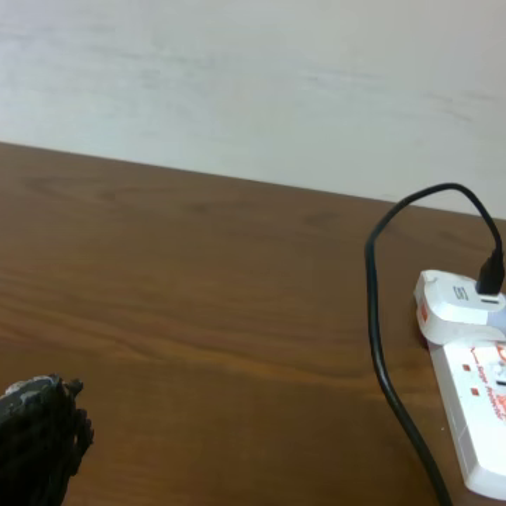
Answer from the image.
With respect to the gripper, is the narrow white power strip located on the left or on the right?
right
If the end effector travels 0.5 metres straight along where it's pointed, does it stop short of the narrow white power strip? Write 1 for yes and 0 for no.
0
